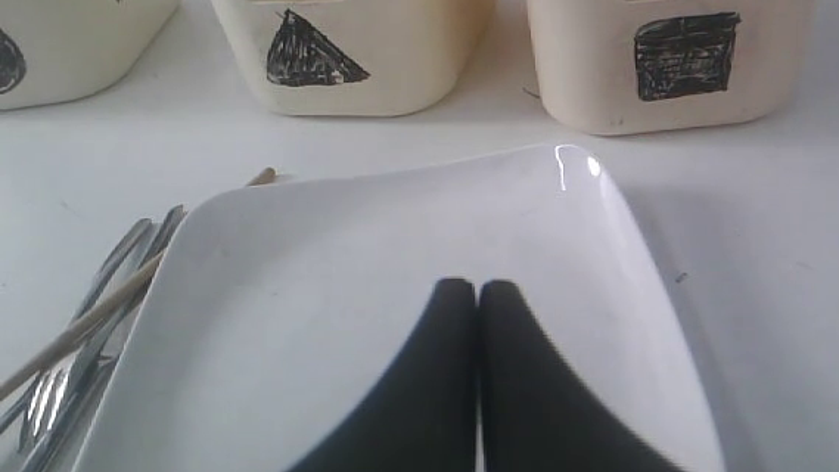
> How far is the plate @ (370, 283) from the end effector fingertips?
22.1cm
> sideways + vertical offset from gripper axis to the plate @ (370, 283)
4.5cm left, then 10.7cm down
